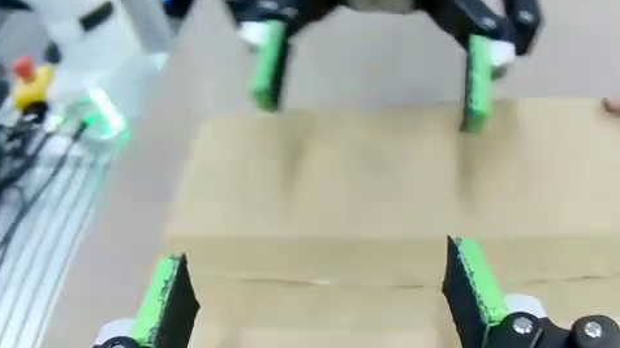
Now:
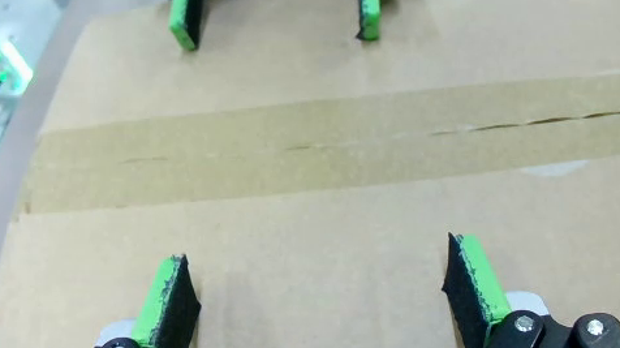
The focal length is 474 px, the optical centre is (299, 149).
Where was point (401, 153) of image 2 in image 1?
hidden
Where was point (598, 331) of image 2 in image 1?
on the gripper
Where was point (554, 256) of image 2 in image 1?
out of view
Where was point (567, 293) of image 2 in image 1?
out of view
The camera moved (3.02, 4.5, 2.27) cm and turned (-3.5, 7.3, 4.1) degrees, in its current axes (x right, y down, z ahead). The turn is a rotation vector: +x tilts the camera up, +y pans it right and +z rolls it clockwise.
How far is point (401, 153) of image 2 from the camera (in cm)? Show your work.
Match in image 1: hidden, so can't triangulate
Depth: about 18.5 cm
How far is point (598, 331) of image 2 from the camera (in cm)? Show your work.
Match in image 1: it moves with the camera, so can't triangulate
Depth: about 8.2 cm
